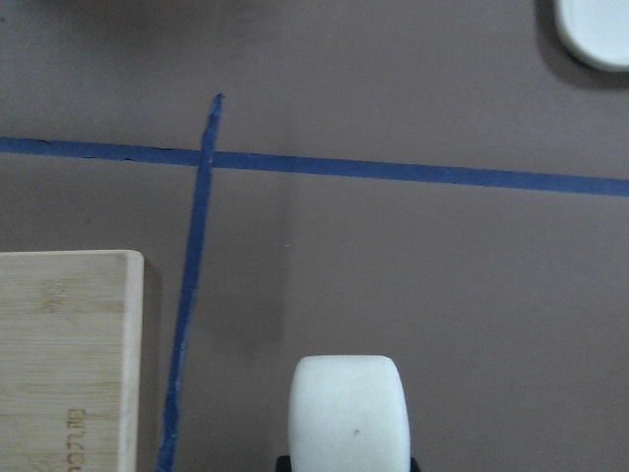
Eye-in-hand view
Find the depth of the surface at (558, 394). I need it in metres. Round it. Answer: 0.25
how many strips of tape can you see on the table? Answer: there are two strips of tape.
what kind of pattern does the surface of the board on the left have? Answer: it has a light wood grain pattern.
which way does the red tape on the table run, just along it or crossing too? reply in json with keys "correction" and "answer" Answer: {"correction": "the tape is blue, not red", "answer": "one strip runs across the view and another crosses it"}
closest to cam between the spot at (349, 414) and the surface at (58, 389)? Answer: spot at (349, 414)
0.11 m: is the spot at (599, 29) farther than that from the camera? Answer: Yes
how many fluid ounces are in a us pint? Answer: 16 fluid ounces
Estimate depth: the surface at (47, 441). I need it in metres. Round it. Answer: 0.25
